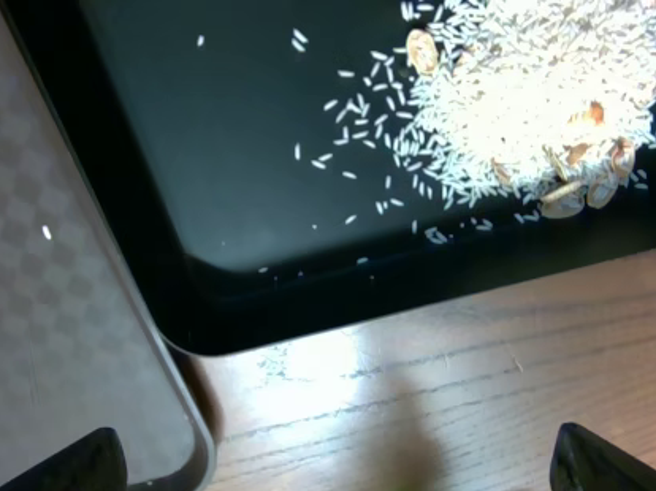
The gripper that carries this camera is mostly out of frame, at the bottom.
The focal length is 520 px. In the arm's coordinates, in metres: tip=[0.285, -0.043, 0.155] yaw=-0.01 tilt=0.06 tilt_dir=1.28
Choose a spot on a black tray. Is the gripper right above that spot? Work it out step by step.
Black tray: pixel (211, 200)
Where the gripper would land: (324, 229)
Error right in the image ~ -0.053 m
Error up in the image ~ 0.014 m
Image right, in the arm's axes = (cos(yaw), sin(yaw)) = (cos(-0.01), sin(-0.01)) = (1.000, -0.010)
Image up, in the arm's axes = (-sin(yaw), cos(yaw)) = (0.010, 1.000)
Move = error right * image right + error up * image up = -0.053 * (1.000, -0.010) + 0.014 * (0.010, 1.000) = (-0.053, 0.015) m
Target = tip + move = (0.285, -0.043) + (-0.053, 0.015) = (0.232, -0.028) m
Distance to move = sqrt((-0.053)**2 + 0.015**2) = 0.055 m
Lined up (within 0.02 m)? 0.055 >= 0.02, so no
